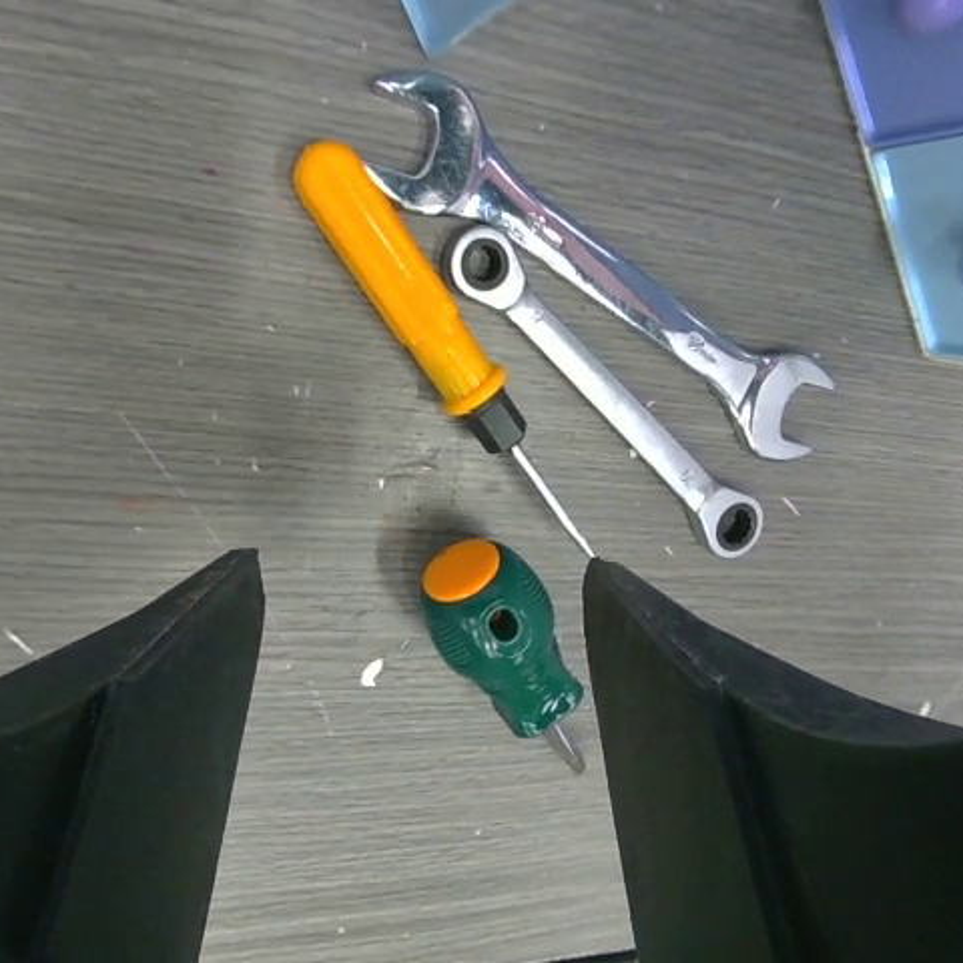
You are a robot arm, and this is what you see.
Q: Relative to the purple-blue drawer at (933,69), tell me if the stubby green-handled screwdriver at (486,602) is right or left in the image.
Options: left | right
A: left
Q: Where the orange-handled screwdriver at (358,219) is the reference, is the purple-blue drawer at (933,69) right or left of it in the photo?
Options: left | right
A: right
